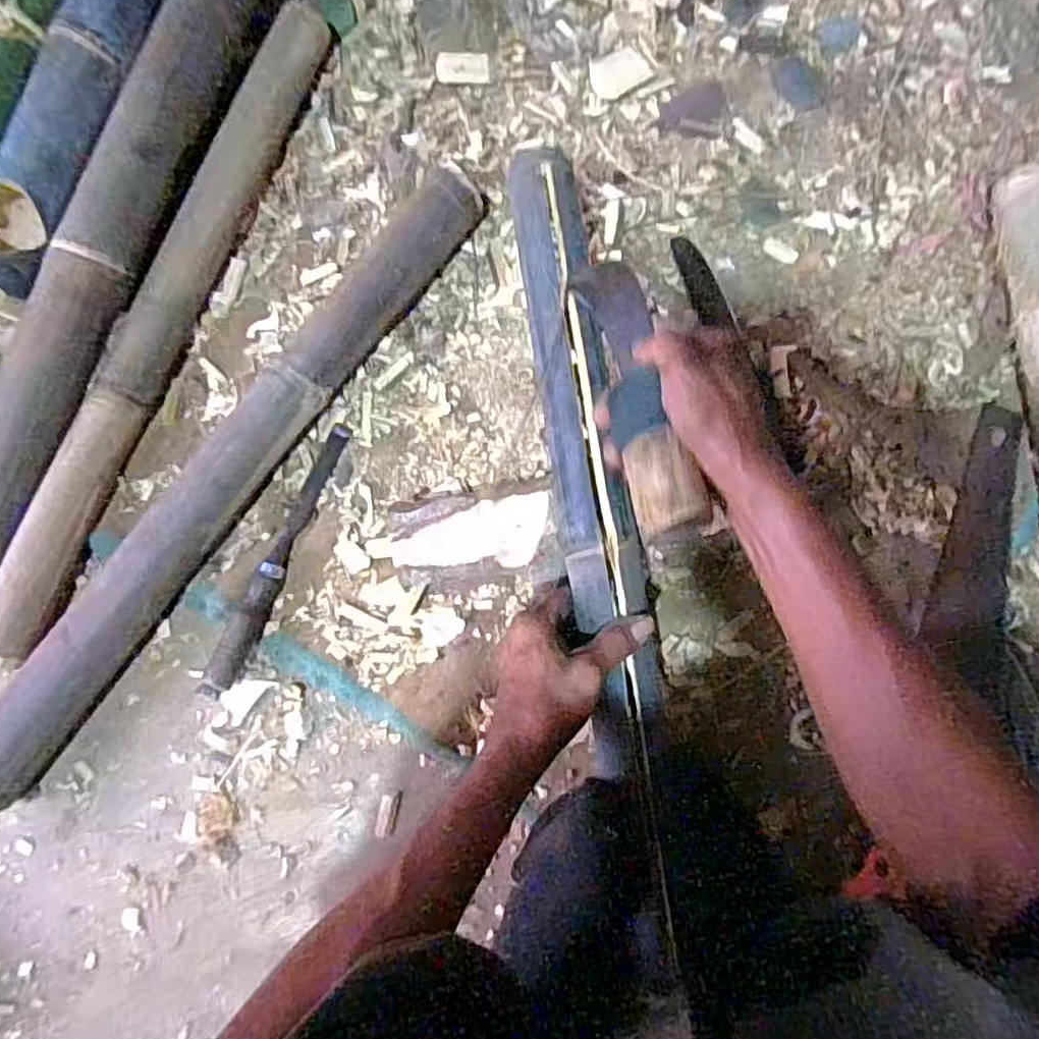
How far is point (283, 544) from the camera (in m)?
0.595
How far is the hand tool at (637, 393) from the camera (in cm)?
45.7
